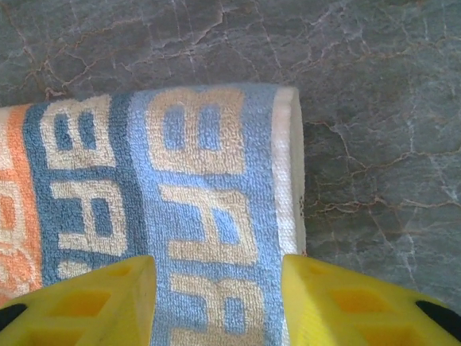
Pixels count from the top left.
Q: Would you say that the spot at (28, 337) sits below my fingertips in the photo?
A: Yep.
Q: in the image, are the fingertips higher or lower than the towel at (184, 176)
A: Lower.
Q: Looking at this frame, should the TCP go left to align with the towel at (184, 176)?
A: Yep.
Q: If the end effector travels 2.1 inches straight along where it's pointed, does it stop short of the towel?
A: Nope.
